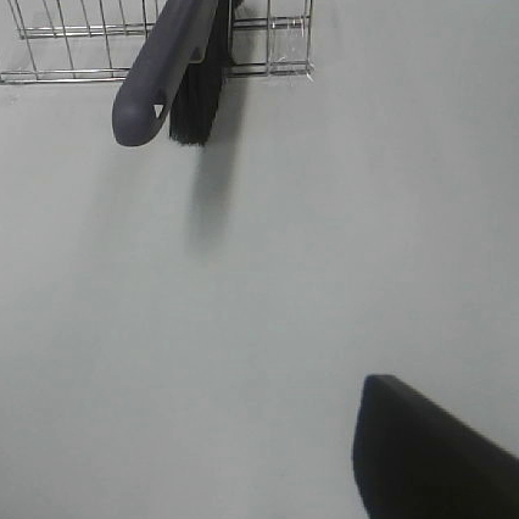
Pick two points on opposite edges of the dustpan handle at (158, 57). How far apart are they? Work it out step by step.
Physical size ≈ 2.7 cm
Opposite edges: (142, 49), (183, 71)
Apparent size = √((183 − 142)² + (71 − 49)²) = 47 px
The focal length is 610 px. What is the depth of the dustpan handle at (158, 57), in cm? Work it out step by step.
Depth = focal length × physical size ÷ apparent size = 610 × 2.7 ÷ 47 = 35.0 cm
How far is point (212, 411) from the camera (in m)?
0.361
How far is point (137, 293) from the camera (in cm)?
41.9
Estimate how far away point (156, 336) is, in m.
0.396
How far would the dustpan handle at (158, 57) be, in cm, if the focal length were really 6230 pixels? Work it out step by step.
Depth = focal length × physical size ÷ apparent size = 6230 × 2.7 ÷ 47 = 357.9 cm
